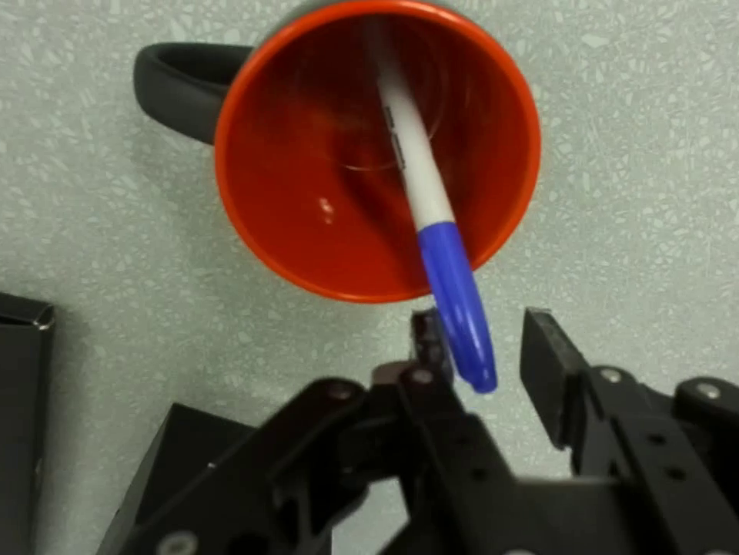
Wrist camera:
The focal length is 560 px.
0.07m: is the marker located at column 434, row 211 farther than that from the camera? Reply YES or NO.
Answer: YES
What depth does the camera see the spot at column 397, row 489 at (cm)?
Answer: The spot at column 397, row 489 lies at roughly 37.2cm from the camera.
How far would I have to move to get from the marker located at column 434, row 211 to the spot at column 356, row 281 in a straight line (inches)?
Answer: The 3D distance between the marker located at column 434, row 211 and the spot at column 356, row 281 comes to 1.4in.
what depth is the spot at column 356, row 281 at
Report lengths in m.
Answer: The spot at column 356, row 281 is at a depth of 0.178m.
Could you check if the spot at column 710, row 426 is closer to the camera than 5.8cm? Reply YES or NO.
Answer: NO
